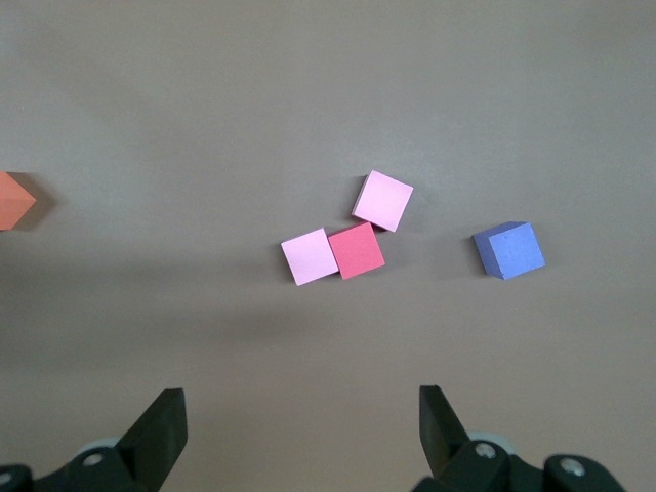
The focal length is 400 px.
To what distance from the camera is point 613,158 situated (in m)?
0.57

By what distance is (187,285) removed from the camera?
584 millimetres

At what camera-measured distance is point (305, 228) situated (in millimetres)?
576

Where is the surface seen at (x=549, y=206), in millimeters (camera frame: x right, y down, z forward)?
(319, -60, 572)

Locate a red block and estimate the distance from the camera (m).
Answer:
[356, 250], 0.518 m

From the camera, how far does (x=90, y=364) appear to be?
0.59m

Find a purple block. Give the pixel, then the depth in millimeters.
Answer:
(509, 250), 516 millimeters

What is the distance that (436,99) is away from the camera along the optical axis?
561mm

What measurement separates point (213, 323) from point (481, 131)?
478 millimetres

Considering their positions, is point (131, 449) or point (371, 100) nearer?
point (131, 449)

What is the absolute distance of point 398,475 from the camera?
1.994 ft

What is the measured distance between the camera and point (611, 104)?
560mm

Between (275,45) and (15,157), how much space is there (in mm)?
408

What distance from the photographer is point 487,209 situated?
0.57 m

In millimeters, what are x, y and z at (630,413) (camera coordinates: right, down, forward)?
(458, 252, 598)

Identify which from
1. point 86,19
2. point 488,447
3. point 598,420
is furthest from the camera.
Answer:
point 598,420

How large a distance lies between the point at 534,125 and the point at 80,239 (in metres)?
0.68

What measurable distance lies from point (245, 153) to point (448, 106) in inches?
11.69
